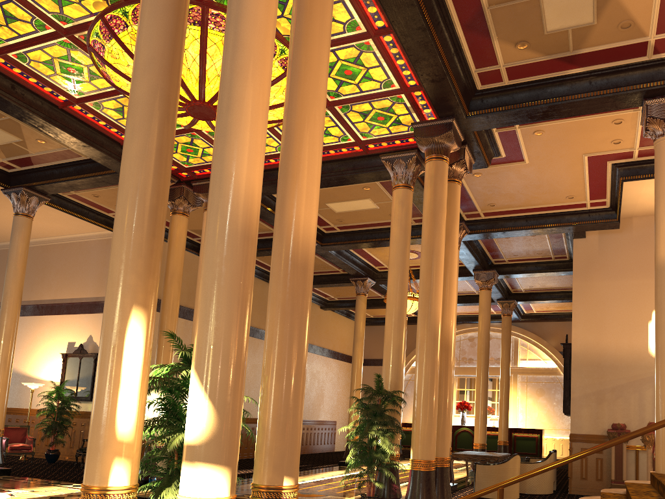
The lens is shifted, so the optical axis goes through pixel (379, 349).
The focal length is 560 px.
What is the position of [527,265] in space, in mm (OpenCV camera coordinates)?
(4370, -2475, 16503)

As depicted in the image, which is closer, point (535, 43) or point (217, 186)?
point (217, 186)

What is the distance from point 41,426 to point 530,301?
51.3 ft

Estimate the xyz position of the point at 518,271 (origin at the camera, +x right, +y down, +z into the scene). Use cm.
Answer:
(414, -230, 1664)

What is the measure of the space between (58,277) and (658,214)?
15.6 meters

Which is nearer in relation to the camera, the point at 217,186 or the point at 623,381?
the point at 217,186

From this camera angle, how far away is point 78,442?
15.1 meters

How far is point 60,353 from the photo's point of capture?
15540 mm

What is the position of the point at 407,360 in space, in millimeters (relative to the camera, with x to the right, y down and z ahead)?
(1417, 497, 26066)

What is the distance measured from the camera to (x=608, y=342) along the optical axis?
1278 cm

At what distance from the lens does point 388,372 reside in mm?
9132

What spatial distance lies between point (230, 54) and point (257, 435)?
8.94 feet

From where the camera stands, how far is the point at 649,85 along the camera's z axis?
7.39 metres

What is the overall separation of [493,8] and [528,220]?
267 inches

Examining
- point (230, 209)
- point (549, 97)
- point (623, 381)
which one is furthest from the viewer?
point (623, 381)

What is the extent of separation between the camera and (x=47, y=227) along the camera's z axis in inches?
616

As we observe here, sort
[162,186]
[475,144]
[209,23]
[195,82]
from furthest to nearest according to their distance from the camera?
1. [475,144]
2. [195,82]
3. [209,23]
4. [162,186]

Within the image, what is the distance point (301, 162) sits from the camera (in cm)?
455

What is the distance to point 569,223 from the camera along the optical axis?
12.5 m

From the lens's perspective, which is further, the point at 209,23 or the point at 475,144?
the point at 475,144

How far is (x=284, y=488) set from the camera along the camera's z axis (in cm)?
426

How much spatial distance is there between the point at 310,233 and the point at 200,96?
424 centimetres

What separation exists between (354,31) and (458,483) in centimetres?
1025
